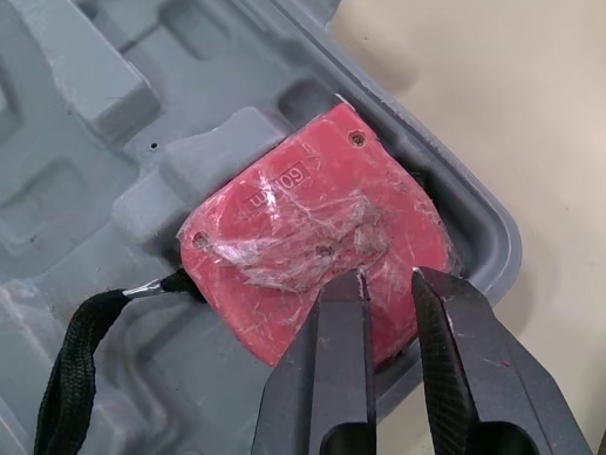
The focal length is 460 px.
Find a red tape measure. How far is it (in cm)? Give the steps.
Position in the image: (314, 235)
Endpoints: (233, 331), (418, 183)
Apparent span = √((418 - 233)² + (331 - 183)²) = 237 px
Physical span ≈ 5.1 cm
Depth = focal length · physical span / apparent span = 460 · 5.1 / 237 = 9.9 cm
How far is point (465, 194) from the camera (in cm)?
10.9
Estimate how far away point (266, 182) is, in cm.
10.0
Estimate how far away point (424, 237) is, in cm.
10.0
